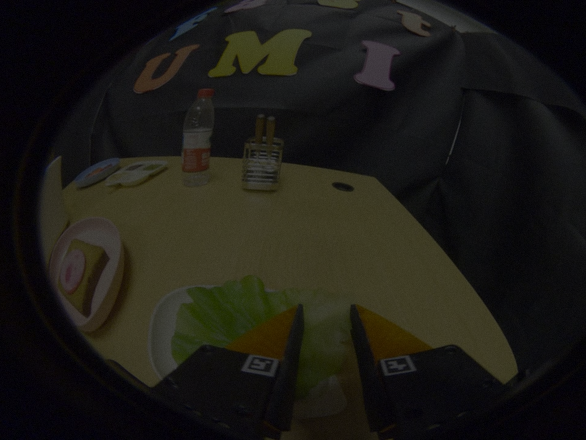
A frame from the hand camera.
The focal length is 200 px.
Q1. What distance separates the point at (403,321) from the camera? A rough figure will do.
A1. 15 centimetres.

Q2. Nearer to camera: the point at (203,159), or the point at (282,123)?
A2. The point at (203,159).

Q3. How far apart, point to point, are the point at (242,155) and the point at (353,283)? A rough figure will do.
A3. 65 centimetres.

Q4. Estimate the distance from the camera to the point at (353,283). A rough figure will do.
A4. 21 centimetres.

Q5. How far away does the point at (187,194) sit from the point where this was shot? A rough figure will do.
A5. 36 centimetres.

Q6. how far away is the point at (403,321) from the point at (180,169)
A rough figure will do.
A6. 63 centimetres.

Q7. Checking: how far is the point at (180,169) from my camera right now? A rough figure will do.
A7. 49 centimetres.

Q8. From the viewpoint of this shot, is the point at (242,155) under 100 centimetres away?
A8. Yep.

